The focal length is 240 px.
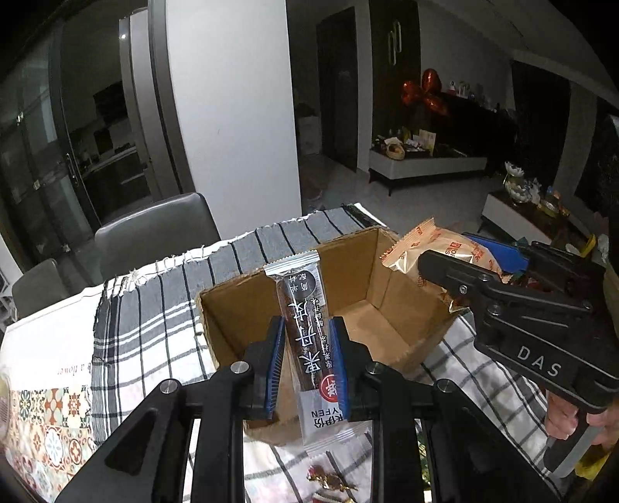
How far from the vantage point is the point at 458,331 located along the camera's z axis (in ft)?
1.07

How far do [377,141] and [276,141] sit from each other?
4.800 feet

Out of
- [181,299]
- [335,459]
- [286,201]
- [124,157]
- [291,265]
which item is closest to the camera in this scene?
[291,265]

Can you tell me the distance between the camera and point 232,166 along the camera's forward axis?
1.16m

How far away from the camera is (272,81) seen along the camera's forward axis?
3.075ft

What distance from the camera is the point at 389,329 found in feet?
1.12

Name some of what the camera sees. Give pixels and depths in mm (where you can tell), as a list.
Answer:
- open cardboard box (390, 321): 344 mm
- clear wrapper (305, 333)

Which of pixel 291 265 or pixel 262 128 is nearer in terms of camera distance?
pixel 291 265

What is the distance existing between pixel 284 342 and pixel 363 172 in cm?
278.0

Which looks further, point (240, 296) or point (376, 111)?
point (376, 111)

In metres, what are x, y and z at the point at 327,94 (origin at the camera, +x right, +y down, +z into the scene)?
(0.281, -2.260, 2.606)

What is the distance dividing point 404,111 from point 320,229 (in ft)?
7.67

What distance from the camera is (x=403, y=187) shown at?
7.846ft

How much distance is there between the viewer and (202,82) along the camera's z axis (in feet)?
2.65

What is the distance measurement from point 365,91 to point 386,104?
0.26 metres

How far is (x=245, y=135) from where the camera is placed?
1.08 meters

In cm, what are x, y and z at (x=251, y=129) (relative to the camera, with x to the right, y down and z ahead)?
(-28.4, -69.4, 107.0)

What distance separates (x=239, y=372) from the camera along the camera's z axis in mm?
77
